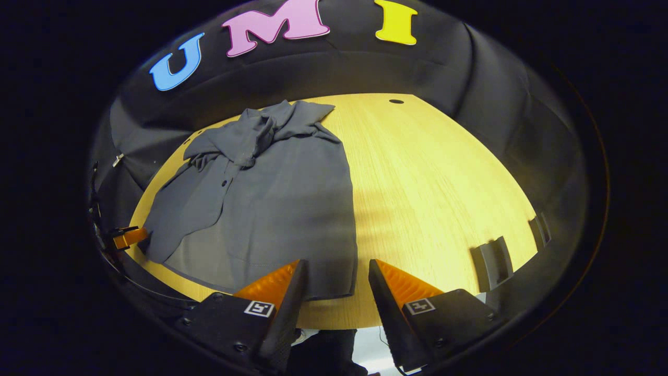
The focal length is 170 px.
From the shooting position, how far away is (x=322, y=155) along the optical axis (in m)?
0.306

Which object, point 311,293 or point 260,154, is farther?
point 260,154

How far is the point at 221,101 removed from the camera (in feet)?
1.636

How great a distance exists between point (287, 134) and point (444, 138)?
381 millimetres

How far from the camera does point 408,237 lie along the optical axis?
0.185 metres

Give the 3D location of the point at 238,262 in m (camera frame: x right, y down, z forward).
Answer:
(-0.126, 0.105, 0.176)

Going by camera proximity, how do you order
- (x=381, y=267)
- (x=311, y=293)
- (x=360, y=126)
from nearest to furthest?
(x=381, y=267) → (x=311, y=293) → (x=360, y=126)

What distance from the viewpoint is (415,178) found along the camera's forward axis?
248mm

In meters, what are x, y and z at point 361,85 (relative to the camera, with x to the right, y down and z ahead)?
(0.113, -0.500, 0.558)

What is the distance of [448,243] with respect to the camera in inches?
6.66

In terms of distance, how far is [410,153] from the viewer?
0.291 m

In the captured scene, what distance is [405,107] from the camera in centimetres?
46.5

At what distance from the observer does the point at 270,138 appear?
338 mm

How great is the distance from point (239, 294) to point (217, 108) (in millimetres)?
818

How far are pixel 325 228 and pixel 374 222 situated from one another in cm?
6.3

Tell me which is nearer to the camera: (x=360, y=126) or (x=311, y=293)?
(x=311, y=293)

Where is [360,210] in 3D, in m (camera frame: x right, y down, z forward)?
(0.034, 0.027, 0.220)

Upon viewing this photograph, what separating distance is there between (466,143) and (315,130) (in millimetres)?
381

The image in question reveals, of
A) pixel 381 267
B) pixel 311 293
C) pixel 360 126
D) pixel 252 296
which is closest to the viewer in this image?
pixel 252 296

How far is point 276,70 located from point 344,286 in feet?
2.410

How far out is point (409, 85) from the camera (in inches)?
21.37

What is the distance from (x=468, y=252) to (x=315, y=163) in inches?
11.52

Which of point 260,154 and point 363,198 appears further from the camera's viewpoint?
point 260,154
